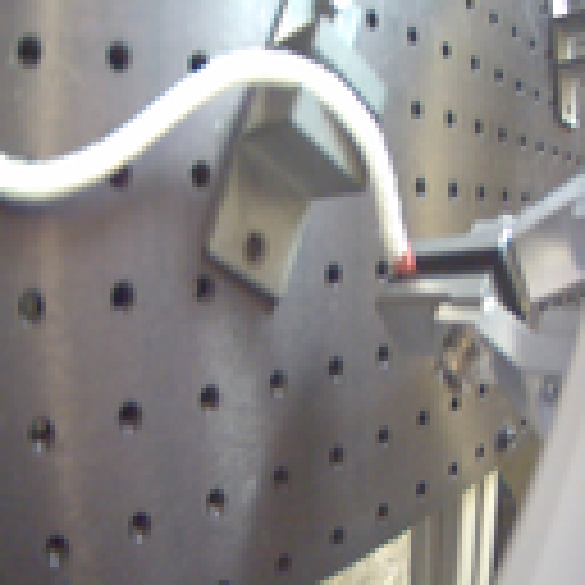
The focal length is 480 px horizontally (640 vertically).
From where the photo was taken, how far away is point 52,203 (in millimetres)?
111

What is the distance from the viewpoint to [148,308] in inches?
5.06

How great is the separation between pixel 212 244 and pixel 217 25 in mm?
52

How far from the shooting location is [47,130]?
10.9 centimetres

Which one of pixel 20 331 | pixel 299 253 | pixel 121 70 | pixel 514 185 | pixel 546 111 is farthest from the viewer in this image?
pixel 546 111

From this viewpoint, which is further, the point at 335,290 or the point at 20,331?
the point at 335,290

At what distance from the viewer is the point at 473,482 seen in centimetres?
23.2

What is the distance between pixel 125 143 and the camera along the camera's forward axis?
10.9 centimetres

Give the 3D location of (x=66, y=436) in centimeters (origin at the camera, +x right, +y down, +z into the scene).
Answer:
(-6.1, 2.8, 11.5)

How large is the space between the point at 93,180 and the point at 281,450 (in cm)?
8.9

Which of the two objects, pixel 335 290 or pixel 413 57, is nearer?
pixel 335 290

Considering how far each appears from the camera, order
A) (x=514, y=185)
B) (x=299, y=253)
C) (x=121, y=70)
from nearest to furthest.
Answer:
(x=121, y=70)
(x=299, y=253)
(x=514, y=185)

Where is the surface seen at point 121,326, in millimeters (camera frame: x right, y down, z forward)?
(-47, 6, 124)

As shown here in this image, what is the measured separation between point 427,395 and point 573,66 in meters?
0.214

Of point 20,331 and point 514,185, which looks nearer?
point 20,331

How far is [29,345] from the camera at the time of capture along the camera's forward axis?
0.357 ft

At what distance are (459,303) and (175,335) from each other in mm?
77

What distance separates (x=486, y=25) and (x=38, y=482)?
0.839 feet

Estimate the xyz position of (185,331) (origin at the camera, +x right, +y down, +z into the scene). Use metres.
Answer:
(-0.032, 0.008, 0.135)

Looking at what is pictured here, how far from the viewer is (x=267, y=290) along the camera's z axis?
0.148 meters

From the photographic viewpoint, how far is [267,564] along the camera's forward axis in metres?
0.155

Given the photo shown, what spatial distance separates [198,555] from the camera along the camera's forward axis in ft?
0.457

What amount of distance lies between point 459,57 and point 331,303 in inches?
4.78
